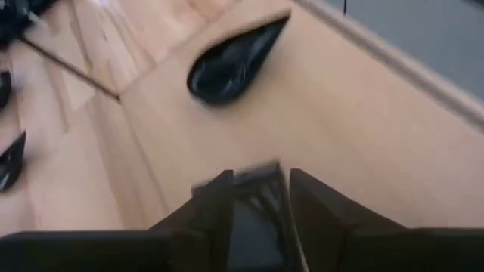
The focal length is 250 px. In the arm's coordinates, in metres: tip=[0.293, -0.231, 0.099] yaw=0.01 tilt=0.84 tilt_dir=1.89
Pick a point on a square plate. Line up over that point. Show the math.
Square plate: pixel (255, 215)
Going straight down, the gripper lands at: (283, 199)
Error right in the picture ≈ -0.018 m
Error up in the picture ≈ -0.009 m
Picture right, in the arm's axes = (cos(yaw), sin(yaw)) = (cos(0.01), sin(0.01)) = (1.000, 0.010)
Picture up, in the arm's axes = (-sin(yaw), cos(yaw)) = (-0.010, 1.000)
Move = error right * picture right + error up * picture up = -0.018 * (1.000, 0.010) + (-0.009) * (-0.010, 1.000) = (-0.018, -0.009) m
New position = tip + move = (0.293, -0.231) + (-0.018, -0.009) = (0.275, -0.240) m
Distance to move = sqrt((-0.018)^2 + (-0.009)^2) = 0.02012 m
Already lined up (within 0.02 m)? 0.02012 >= 0.02, so no
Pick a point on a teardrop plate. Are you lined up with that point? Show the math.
Teardrop plate: pixel (235, 61)
Going straight down, the gripper lands at: (283, 199)
Error right in the picture ≈ -0.030 m
Error up in the picture ≈ 0.112 m
Picture right, in the arm's axes = (cos(yaw), sin(yaw)) = (cos(0.01), sin(0.01)) = (1.000, 0.010)
Picture up, in the arm's axes = (-sin(yaw), cos(yaw)) = (-0.010, 1.000)
Move = error right * picture right + error up * picture up = -0.030 * (1.000, 0.010) + 0.112 * (-0.010, 1.000) = (-0.031, 0.112) m
New position = tip + move = (0.293, -0.231) + (-0.031, 0.112) = (0.262, -0.119) m
Distance to move = sqrt((-0.031)^2 + 0.112^2) = 0.116 m
Lined up (within 0.02 m)? 0.116 >= 0.02, so no
